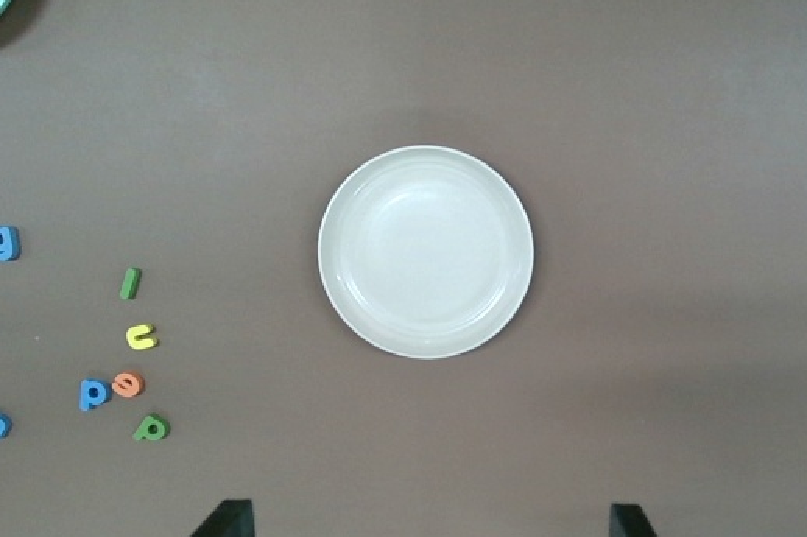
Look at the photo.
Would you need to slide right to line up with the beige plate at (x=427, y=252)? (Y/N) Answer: N.
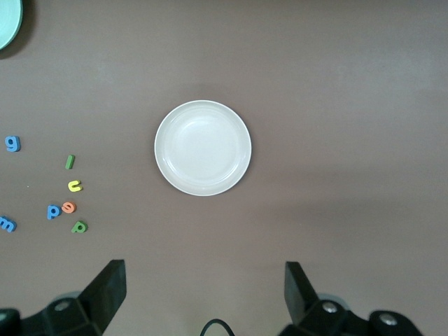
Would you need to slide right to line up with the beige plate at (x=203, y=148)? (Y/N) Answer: N.
